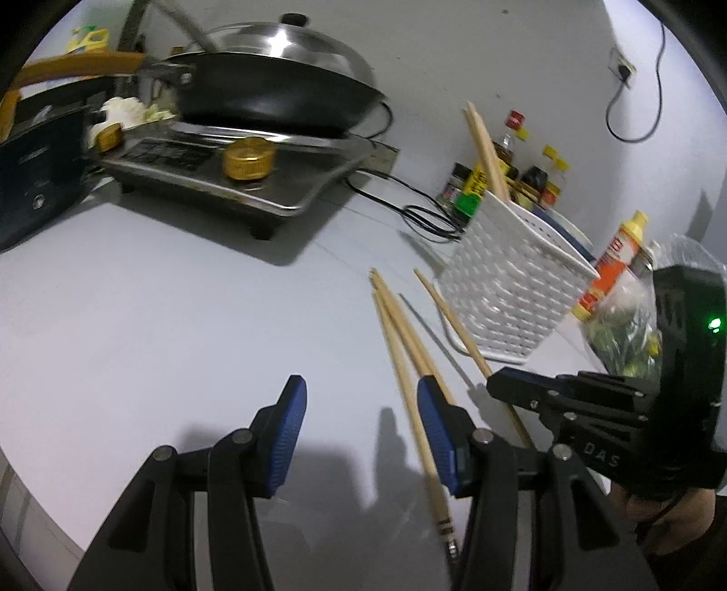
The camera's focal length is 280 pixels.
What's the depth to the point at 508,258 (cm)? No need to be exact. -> The camera is 17 cm from the point at 508,258.
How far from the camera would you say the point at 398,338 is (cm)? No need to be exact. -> Roughly 21 cm from the viewpoint.
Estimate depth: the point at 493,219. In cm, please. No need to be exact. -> That's 20 cm.
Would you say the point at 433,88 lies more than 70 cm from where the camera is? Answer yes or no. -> No
